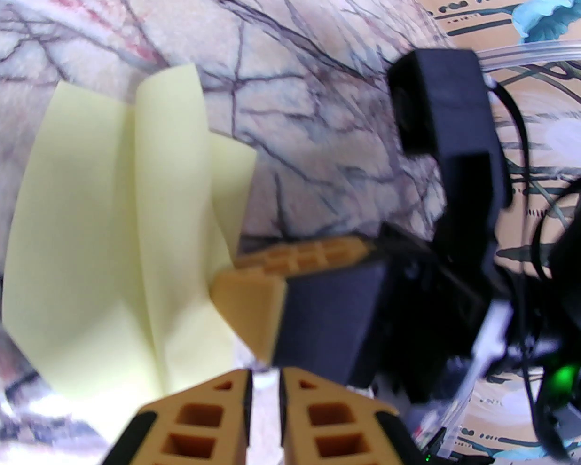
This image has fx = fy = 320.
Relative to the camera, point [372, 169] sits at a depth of 21.8cm.
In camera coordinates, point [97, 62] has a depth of 9.5cm.
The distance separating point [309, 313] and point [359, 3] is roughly 27.2cm.
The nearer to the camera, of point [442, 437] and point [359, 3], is point [359, 3].
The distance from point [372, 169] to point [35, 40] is 21.9cm.
